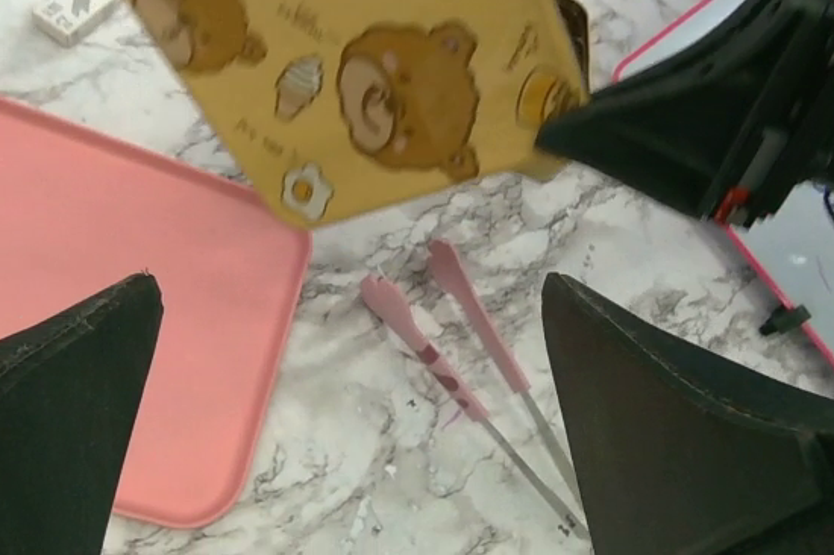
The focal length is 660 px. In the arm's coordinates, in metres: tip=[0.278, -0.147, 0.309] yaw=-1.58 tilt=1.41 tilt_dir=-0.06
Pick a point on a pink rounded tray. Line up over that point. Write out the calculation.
Pink rounded tray: at (41, 208)
Spot straight below the gripper: (198, 471)
Gap right in the picture ≈ -0.121 m
Gap up in the picture ≈ 0.152 m
Picture right, in the arm's axes = (cos(yaw), sin(yaw)) = (cos(-1.58), sin(-1.58)) = (-0.009, -1.000)
Picture up, in the arm's axes = (-sin(yaw), cos(yaw)) = (1.000, -0.009)
Move = gap right × picture right + gap up × picture up = -0.121 × (-0.009, -1.000) + 0.152 × (1.000, -0.009) = (0.153, 0.120) m
New position = tip + move = (0.278, -0.147) + (0.153, 0.120) = (0.431, -0.027) m
Length of the move = √(0.153² + 0.120²) = 0.194 m
Lined up before moving (within 0.02 m)? 0.194 ≥ 0.02, so no
